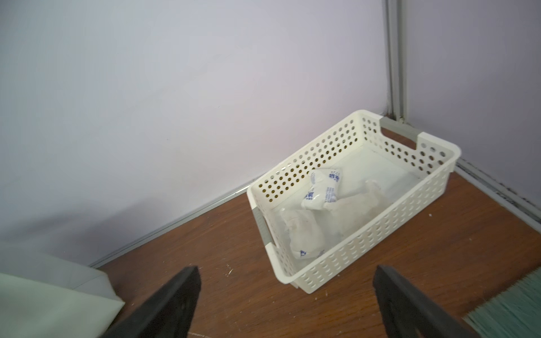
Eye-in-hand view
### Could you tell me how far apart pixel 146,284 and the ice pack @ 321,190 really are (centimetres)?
47.2

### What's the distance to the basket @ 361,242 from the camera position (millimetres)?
261

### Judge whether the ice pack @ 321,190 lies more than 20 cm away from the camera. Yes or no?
yes

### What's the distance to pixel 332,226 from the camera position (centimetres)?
33.9

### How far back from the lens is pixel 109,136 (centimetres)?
41.0

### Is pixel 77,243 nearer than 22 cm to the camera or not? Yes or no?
no

